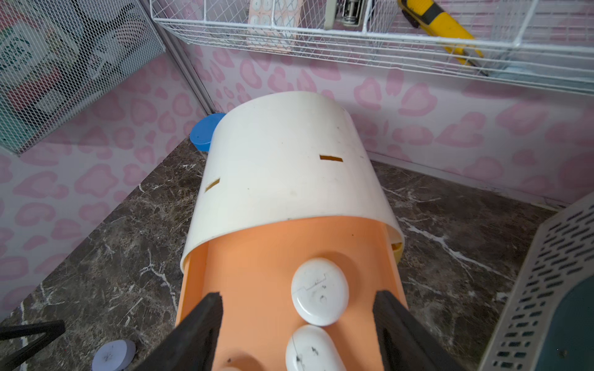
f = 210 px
Query: Gripper needs to face the blue lid. What's the shift across and up/down?
Result: 5.6 inches left / 0.5 inches up
Query: What distance along the pointing axis separates the jaws from the blue lid?
Result: Approximately 9.7 inches
